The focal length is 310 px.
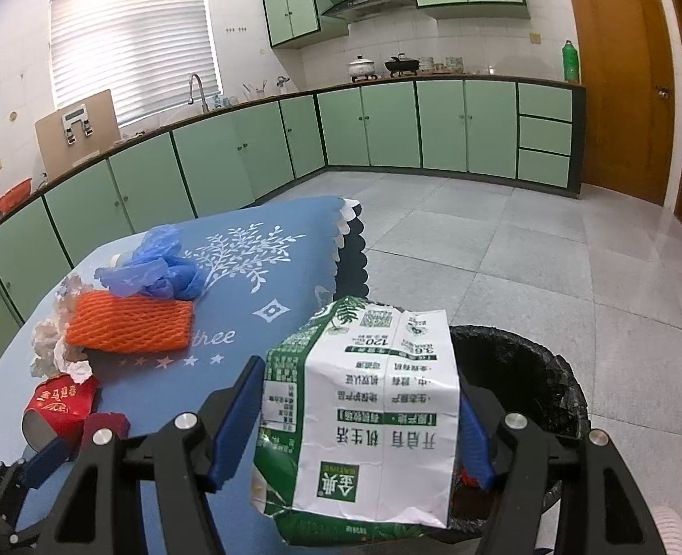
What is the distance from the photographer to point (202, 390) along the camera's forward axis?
199 mm

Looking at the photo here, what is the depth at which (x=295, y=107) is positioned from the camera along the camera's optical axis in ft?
7.296

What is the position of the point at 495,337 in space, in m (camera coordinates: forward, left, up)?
(0.453, -0.254, -0.098)

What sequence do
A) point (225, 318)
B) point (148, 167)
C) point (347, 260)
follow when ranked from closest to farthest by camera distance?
point (225, 318)
point (347, 260)
point (148, 167)

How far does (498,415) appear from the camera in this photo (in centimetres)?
7.5

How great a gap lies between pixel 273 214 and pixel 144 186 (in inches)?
59.51

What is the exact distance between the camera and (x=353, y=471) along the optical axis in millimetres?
85

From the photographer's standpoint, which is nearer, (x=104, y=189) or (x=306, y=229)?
(x=306, y=229)

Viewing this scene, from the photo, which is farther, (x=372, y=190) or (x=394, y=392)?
(x=372, y=190)

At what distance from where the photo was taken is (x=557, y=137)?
1.431 meters

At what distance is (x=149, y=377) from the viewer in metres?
0.215

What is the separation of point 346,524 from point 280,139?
2463 millimetres

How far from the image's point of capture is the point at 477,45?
5.740ft

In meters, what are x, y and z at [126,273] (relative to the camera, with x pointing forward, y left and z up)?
(0.197, 0.167, 0.004)

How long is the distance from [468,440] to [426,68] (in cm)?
240.3

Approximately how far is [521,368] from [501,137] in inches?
71.95

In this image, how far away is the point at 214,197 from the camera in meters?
1.886

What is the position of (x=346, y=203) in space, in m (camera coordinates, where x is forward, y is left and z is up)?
(0.499, -0.009, 0.122)

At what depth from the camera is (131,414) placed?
0.183 meters

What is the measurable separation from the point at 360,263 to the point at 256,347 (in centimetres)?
39.4

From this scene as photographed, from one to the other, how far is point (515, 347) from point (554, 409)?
12.7 cm

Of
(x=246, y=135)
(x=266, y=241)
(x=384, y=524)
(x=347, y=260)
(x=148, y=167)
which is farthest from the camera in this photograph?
(x=246, y=135)

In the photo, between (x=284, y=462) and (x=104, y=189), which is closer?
(x=284, y=462)
